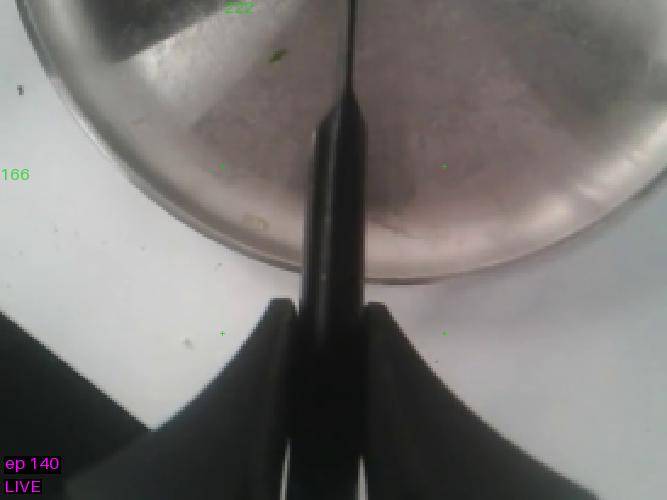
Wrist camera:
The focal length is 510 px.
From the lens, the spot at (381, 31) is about 196 mm away.
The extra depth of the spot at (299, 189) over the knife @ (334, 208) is 82 mm.
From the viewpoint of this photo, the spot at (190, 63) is 200 mm away.
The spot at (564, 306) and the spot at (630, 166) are 58 mm apart.
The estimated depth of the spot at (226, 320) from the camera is 214 mm.
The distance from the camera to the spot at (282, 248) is 199 mm.
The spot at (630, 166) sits 191 mm from the camera.
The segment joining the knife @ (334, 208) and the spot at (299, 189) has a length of 83 mm.
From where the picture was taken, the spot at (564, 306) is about 201 mm away.
